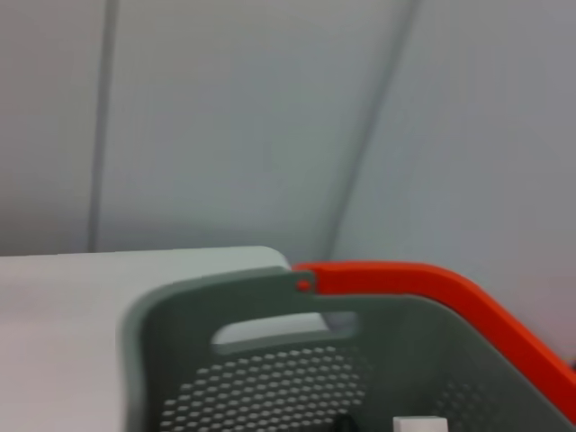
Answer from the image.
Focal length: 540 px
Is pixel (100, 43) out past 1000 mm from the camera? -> No
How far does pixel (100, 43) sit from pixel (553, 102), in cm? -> 42.6 cm
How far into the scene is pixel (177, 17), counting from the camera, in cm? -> 56.0 cm
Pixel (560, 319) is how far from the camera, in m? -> 0.436 m
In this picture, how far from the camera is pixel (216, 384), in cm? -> 37.6 cm
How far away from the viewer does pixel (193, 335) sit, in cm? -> 34.1 cm
